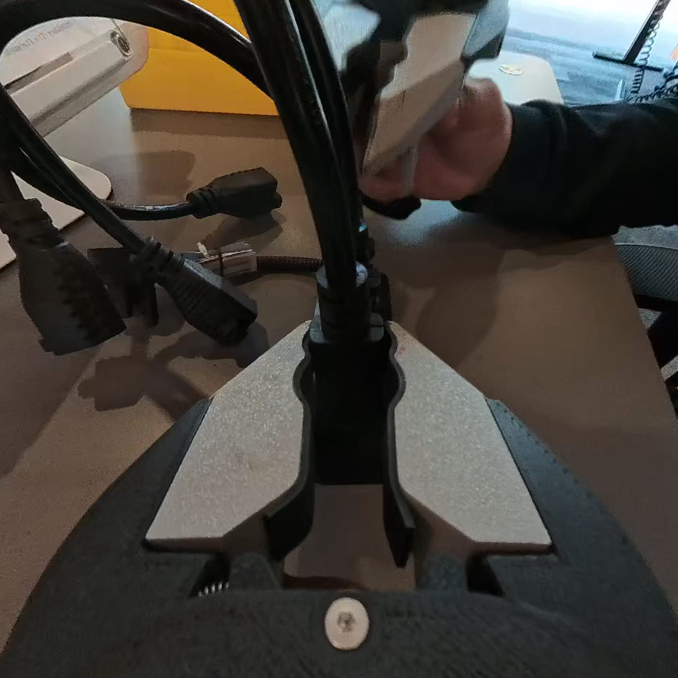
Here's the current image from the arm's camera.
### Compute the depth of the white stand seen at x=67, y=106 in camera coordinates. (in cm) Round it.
21 cm

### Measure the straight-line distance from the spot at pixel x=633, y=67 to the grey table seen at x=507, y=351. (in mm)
4266 mm

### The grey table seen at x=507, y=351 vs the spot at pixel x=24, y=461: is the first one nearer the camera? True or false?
false

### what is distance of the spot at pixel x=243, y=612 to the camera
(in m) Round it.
0.05 m

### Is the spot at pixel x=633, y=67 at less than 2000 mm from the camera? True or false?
false

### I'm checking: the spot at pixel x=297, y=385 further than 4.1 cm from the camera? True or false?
true

